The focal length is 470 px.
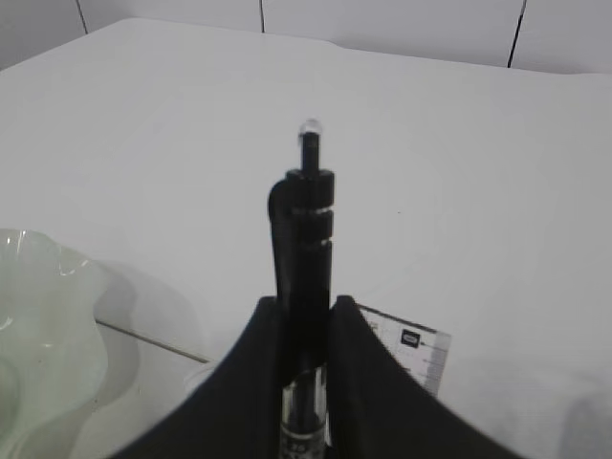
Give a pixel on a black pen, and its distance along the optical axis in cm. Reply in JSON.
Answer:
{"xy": [306, 220], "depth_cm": 10.6}

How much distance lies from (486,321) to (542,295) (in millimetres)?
51

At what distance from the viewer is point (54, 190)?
0.457 metres

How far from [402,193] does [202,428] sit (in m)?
0.390

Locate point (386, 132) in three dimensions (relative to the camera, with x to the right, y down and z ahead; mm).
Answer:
(89, -89, 530)

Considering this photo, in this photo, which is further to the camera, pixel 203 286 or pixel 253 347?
pixel 203 286

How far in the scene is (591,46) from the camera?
2.041ft

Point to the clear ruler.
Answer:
(413, 352)

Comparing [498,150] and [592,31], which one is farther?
[592,31]

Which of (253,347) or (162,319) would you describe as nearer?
(253,347)

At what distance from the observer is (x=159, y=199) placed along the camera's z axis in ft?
1.452

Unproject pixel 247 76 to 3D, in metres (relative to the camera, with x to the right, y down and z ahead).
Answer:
(-0.086, -0.193, 0.670)

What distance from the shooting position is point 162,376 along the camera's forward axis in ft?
0.966

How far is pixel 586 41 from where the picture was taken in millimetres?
621

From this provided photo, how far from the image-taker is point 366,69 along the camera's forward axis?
0.676 meters

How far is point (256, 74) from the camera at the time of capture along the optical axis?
0.672 meters

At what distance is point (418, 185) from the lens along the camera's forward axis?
17.61 inches

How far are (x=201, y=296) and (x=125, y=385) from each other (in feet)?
0.255

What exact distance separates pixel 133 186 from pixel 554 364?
1.253 feet
